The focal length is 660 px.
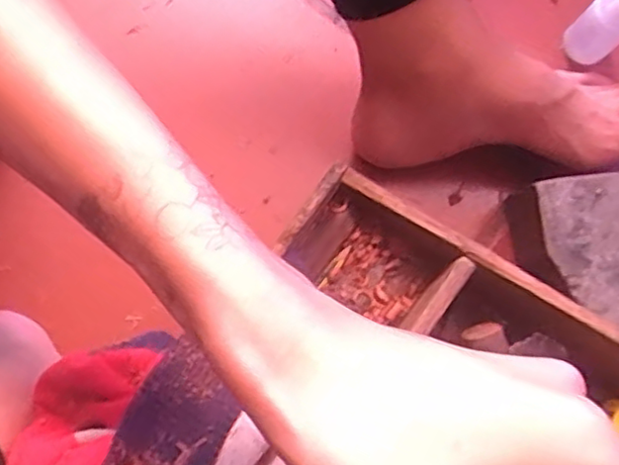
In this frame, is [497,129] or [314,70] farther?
[314,70]

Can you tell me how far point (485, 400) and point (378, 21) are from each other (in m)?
0.27

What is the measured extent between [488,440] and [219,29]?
0.43m

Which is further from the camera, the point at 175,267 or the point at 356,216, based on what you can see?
the point at 356,216

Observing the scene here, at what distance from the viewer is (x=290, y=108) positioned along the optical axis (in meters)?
0.52

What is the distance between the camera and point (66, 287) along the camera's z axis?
18.37 inches

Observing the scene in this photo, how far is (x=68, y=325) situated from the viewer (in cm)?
46.8

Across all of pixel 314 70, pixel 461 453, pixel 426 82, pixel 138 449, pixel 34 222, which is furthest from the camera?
pixel 314 70

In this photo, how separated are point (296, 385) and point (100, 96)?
4.14 inches

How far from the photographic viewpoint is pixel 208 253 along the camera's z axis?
0.18 meters

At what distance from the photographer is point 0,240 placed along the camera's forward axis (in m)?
0.47

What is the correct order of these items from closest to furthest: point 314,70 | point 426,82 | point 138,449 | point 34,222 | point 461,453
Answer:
point 461,453 < point 138,449 < point 426,82 < point 34,222 < point 314,70

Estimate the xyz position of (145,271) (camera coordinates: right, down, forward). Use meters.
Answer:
(-0.050, 0.012, 0.197)

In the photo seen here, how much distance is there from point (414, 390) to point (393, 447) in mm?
17

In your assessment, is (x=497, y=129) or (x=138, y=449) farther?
(x=497, y=129)

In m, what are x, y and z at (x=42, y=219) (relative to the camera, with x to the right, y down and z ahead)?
(-0.193, -0.010, 0.463)

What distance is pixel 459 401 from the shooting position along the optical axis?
182 millimetres

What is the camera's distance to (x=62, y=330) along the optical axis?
1.534 ft

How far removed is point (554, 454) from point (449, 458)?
27mm

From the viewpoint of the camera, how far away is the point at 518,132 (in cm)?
43.8

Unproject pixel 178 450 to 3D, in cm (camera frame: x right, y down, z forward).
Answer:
(-5.9, 9.8, 29.6)

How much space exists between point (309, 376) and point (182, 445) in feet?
0.46

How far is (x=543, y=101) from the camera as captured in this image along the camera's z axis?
419 mm
